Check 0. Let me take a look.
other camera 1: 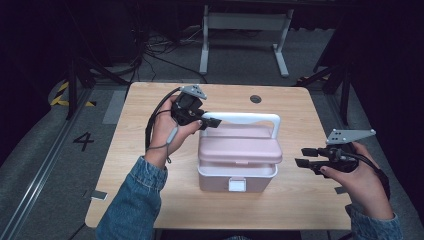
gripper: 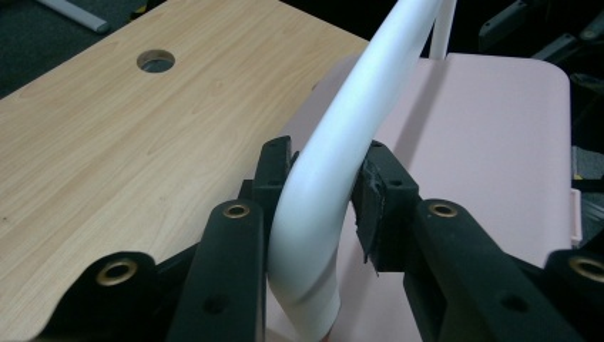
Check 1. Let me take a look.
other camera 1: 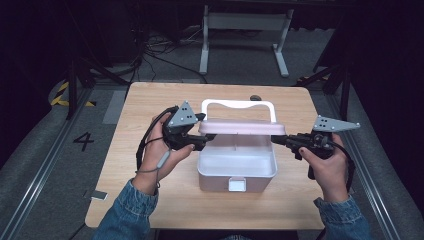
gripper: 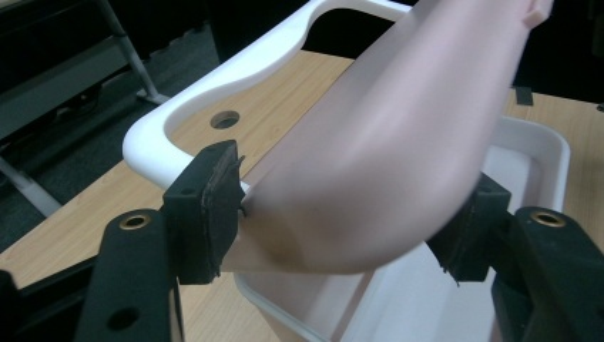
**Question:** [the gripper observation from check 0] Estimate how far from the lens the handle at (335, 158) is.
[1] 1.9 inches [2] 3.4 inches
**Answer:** 2

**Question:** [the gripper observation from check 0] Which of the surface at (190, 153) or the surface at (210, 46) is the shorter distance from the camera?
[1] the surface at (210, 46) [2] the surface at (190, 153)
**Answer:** 2

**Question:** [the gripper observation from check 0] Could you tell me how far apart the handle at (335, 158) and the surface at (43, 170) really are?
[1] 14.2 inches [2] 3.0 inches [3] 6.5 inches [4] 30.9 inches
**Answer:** 1

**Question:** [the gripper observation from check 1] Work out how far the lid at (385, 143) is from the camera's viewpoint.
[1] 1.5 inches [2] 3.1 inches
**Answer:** 2

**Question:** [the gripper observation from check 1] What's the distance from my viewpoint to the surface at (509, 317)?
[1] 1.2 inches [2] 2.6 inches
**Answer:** 2

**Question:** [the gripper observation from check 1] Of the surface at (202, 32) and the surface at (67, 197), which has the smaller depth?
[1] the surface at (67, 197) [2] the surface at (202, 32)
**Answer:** 1

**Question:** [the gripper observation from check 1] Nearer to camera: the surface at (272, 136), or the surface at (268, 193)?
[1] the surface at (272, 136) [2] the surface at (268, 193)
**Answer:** 2

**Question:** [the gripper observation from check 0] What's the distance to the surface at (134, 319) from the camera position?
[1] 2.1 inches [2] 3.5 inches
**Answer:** 1

